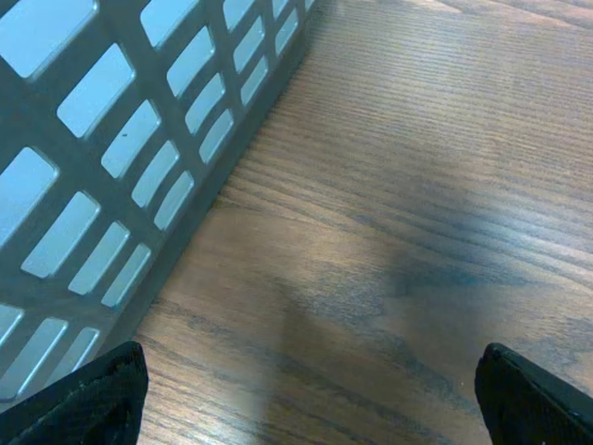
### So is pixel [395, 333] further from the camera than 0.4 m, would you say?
no

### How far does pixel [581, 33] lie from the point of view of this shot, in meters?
0.246 m

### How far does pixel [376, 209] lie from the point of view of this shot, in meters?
0.210 m

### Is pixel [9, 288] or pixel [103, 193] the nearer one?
pixel [9, 288]

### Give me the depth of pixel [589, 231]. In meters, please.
0.192 m

